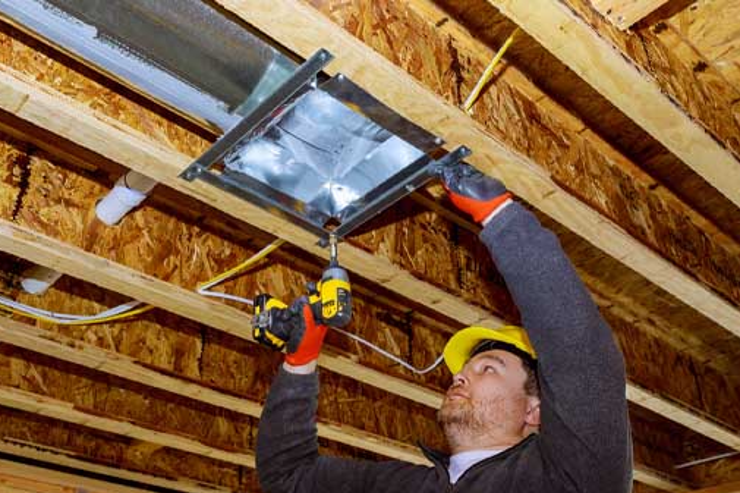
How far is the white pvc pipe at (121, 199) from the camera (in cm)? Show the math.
Edges: (144, 175), (101, 222)
Physical span: about 16.9 cm
Span in pixels = sqrt((144 - 101)^2 + (222 - 175)^2) = 64 px
Focal length: about 730 px
Depth = focal length * physical span / span in pixels = 730 * 16.9 / 64 = 192.8 cm
